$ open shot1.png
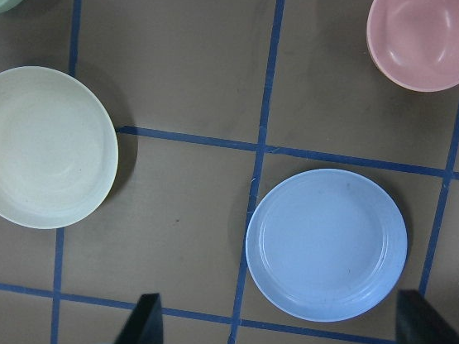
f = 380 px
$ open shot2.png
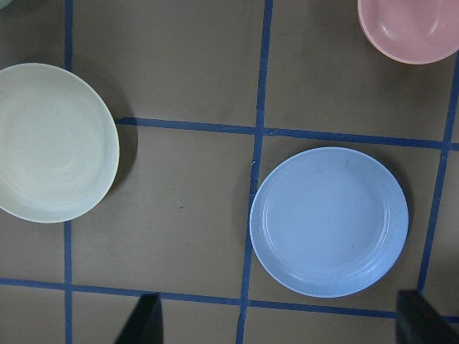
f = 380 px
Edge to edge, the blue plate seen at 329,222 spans 20.2cm.
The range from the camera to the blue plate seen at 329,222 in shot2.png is 51.1cm.
